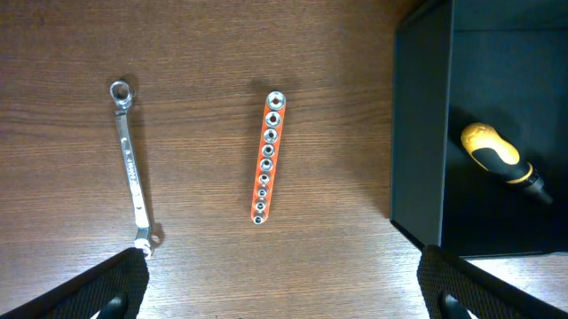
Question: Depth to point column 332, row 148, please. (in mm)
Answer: 271

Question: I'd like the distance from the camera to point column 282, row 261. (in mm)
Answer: 286

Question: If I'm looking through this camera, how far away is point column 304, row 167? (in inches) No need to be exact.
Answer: 11

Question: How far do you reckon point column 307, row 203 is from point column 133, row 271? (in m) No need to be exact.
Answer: 0.20

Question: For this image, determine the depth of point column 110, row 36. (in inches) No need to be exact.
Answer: 10

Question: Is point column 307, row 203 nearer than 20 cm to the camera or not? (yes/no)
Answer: No

